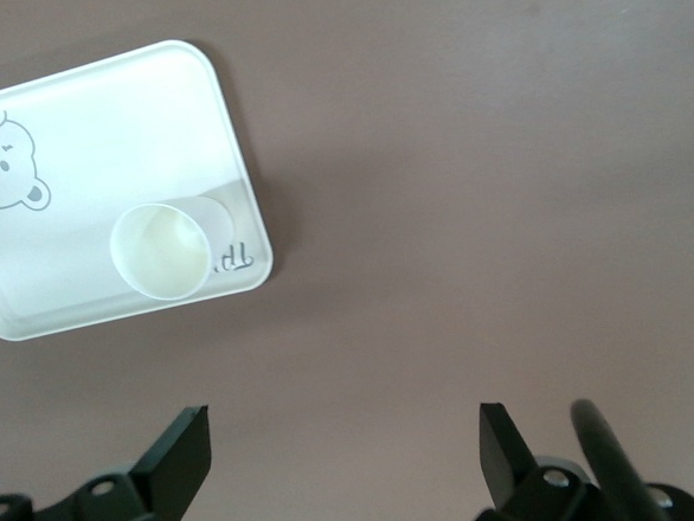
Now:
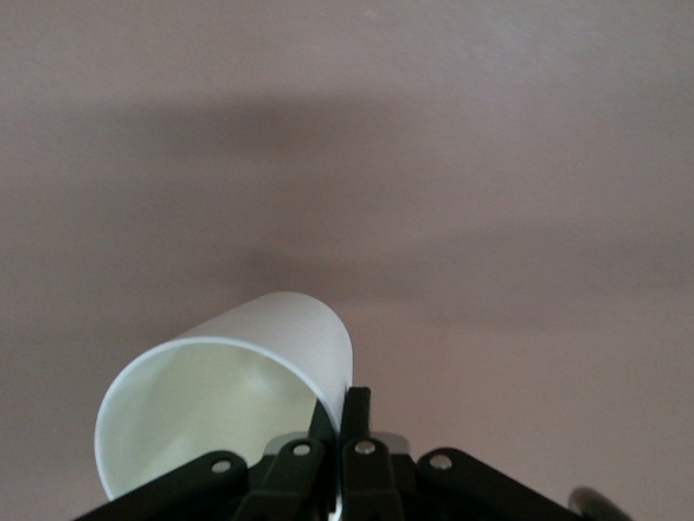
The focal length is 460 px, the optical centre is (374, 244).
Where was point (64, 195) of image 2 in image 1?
[408, 188]
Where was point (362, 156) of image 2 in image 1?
[625, 109]
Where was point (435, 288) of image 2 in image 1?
[690, 197]
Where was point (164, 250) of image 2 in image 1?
[481, 213]
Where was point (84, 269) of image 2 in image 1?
[422, 241]
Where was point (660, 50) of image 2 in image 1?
out of view
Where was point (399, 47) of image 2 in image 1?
[645, 24]
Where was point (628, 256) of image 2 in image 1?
out of view
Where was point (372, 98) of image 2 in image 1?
[628, 65]
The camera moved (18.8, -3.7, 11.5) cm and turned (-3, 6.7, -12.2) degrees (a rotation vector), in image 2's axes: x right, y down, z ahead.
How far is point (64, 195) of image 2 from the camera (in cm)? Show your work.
Match in image 1: (408, 188)
Lens distortion: small
Corrected for the turn = (408, 188) rotated by (3, -6.7, 12.2) degrees = (368, 167)
Parallax in x = 368 − 64 = 304 px
Pixels from centre = 368 − 374 = -6 px
Depth = (focal length × move right − pixels from centre × move ahead) / parallax = (460 × 18.8 − (-6) × 11.5) / 304 = (8648 − (-69)) / 304 = 8717 / 304 = 28.7 cm
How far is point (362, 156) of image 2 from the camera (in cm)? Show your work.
Match in image 1: (625, 109)
Lens distortion: small
Corrected for the turn = (625, 109) rotated by (3, -6.7, 12.2) degrees = (586, 140)
Parallax in x = 586 − 362 = 224 px
Pixels from centre = 586 − 374 = 212 px
Depth = (focal length × move right − pixels from centre × move ahead) / parallax = (460 × 18.8 − 212 × 11.5) / 224 = (8648 − 2438) / 224 = 6210 / 224 = 27.7 cm
